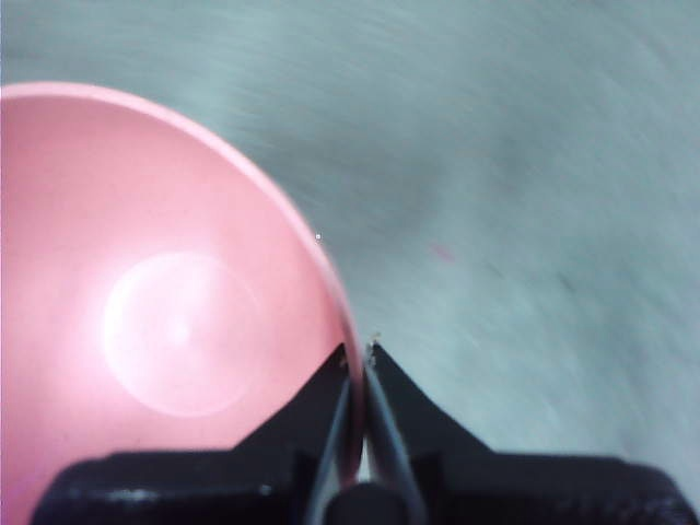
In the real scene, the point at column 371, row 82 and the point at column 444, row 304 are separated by 16.2 cm, point to point.
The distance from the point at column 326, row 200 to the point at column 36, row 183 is 20.2 cm.
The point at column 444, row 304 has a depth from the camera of 33.5 cm.
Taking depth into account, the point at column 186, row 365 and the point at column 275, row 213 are 6.8 cm apart.
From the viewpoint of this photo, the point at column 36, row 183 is 14.2 cm away.
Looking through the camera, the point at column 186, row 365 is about 17.9 cm away.
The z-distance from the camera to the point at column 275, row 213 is 15.5 cm.
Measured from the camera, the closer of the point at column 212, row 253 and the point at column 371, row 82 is the point at column 212, row 253.
